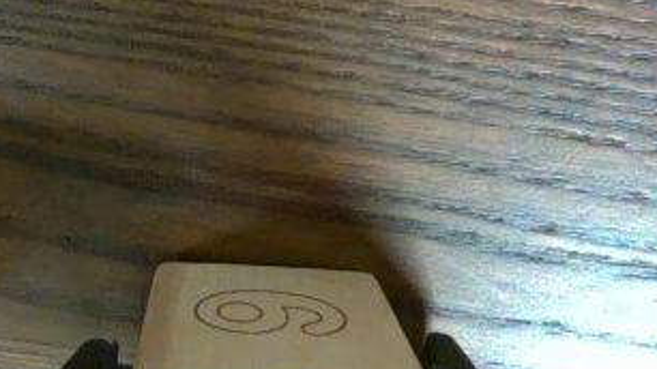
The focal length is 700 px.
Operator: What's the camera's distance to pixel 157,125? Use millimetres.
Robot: 90 millimetres.
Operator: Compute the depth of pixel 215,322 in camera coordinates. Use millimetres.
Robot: 83 millimetres.
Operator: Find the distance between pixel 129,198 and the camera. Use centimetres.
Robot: 9.3 centimetres.
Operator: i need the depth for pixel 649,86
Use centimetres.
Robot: 9.3 centimetres.
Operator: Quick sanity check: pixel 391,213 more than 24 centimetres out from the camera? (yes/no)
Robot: No.
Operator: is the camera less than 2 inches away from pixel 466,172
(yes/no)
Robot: No.
